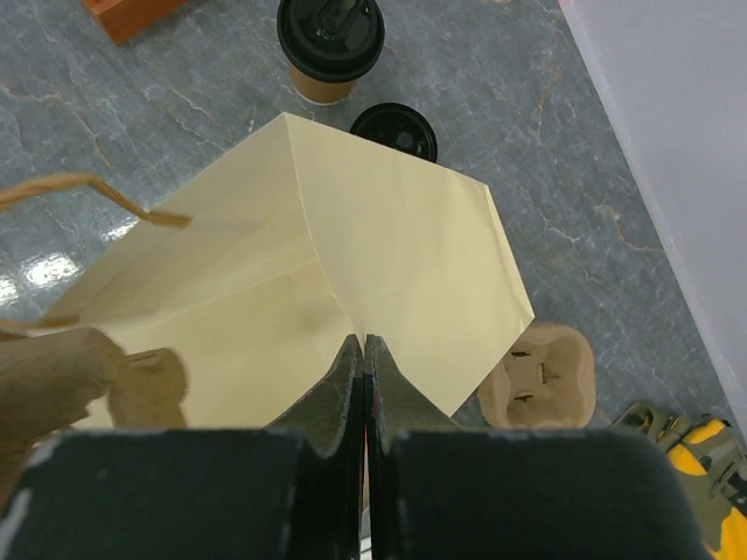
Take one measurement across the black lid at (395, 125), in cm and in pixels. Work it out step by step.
Actual size ≈ 7.7 cm
Opposite edges: (362, 114), (435, 140)
Apparent size = √((435 − 362)² + (140 − 114)²) = 77 px
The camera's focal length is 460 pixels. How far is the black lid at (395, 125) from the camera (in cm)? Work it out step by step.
Depth = focal length × actual size ÷ apparent size = 460 × 7.7 ÷ 77 = 46.0 cm
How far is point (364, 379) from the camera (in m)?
0.106
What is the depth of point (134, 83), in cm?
42.8
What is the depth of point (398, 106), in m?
0.447
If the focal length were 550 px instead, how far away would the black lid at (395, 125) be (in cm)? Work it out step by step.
Depth = focal length × actual size ÷ apparent size = 550 × 7.7 ÷ 77 = 55.0 cm
